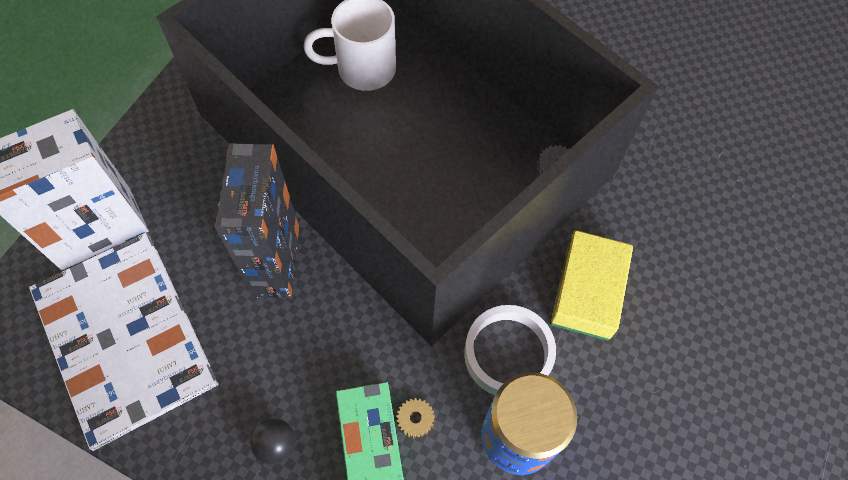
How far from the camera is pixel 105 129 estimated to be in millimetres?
1589

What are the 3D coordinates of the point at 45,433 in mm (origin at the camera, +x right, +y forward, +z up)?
(-680, 1312, -348)

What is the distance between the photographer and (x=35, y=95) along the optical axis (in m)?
1.62

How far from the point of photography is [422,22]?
933mm

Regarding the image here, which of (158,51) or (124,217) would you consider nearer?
(124,217)

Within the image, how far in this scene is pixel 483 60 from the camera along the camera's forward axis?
88.4cm

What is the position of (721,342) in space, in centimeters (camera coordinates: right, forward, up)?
(31.4, 77.0, -10.8)

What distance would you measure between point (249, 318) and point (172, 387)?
0.10 m

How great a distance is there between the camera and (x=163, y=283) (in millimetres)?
778

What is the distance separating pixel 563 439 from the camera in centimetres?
61.7

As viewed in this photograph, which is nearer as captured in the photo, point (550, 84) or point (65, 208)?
point (65, 208)

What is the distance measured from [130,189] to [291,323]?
25.3cm

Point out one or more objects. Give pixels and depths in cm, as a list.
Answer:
- mug [360, 57]: 84.2 cm

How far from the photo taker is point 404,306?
2.421 feet

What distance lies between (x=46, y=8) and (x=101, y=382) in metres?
1.34

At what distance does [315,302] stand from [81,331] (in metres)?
0.24

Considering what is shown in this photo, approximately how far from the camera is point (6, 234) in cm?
147.8

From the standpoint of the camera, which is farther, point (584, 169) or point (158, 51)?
point (158, 51)
